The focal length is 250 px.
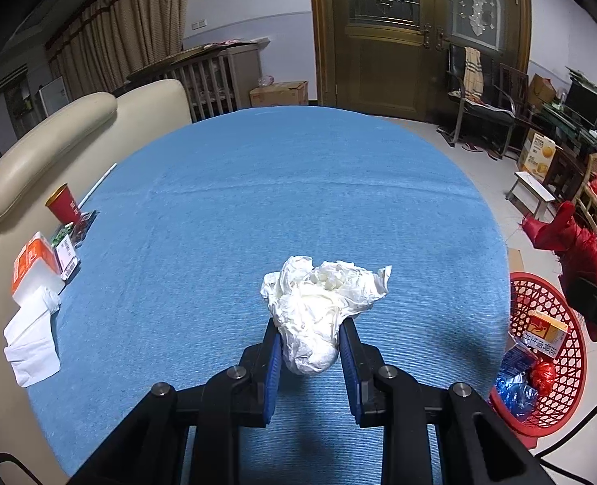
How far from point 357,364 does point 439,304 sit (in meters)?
0.16

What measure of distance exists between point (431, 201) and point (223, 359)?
1.020ft

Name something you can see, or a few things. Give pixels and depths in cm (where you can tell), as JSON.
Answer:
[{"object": "blue tablecloth", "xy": [268, 186], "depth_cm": 35.3}, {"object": "basket", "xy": [569, 348]}, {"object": "orange-white box", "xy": [34, 267]}, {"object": "crumpled white tissue wad", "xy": [321, 304], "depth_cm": 11.8}, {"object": "labelled packet", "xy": [66, 255]}, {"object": "red paper cup", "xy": [64, 206]}]

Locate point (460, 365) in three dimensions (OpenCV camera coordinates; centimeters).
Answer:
(13.4, 10.0, 15.7)

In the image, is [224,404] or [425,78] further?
[425,78]

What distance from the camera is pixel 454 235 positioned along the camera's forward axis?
25.7 cm

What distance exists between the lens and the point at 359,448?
127mm

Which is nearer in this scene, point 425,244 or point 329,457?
point 329,457

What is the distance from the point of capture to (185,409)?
6.0 cm

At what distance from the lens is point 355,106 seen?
7.418 feet

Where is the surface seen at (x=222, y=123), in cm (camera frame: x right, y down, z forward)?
(-20.8, -32.6, 60.8)

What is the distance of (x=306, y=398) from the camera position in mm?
158

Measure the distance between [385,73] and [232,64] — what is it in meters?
1.41

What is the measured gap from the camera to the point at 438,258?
236 mm

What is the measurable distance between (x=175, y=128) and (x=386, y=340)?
93.1 cm

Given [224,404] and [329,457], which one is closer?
[224,404]

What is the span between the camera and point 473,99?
150.2 cm

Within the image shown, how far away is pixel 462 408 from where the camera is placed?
0.170 ft
